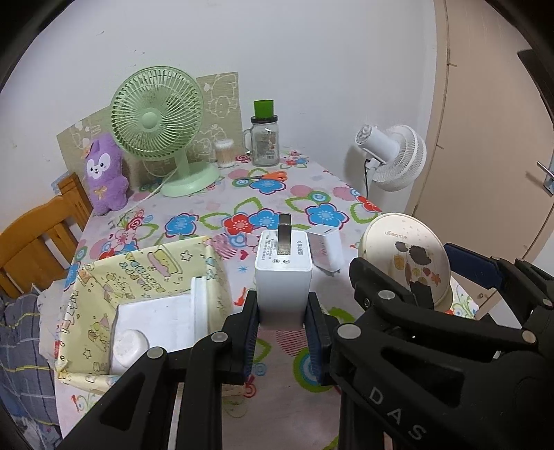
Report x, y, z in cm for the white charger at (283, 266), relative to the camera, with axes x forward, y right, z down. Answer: (8.9, 0.2, 1.0)
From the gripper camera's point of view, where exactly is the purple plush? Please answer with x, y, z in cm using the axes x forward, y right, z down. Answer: (41.7, -45.3, -14.7)
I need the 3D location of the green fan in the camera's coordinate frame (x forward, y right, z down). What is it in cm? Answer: (29.3, -22.8, -25.9)
